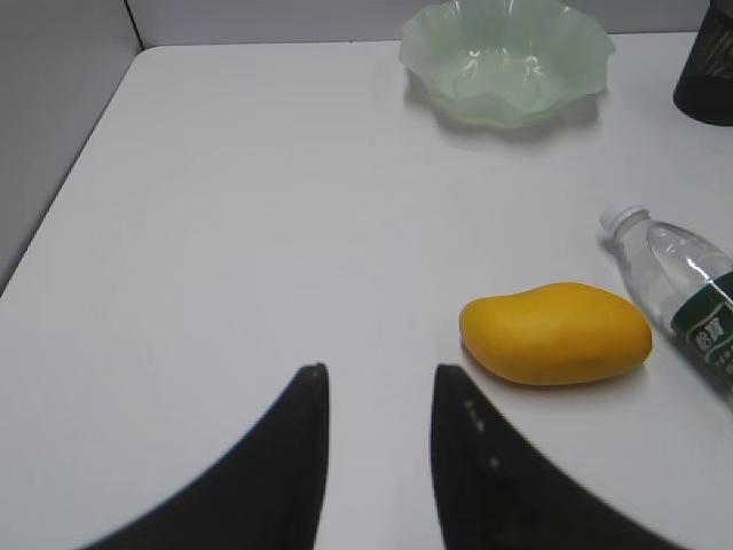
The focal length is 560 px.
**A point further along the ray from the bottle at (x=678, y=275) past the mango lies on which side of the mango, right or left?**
left

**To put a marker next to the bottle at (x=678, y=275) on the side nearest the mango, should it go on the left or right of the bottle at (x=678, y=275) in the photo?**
left

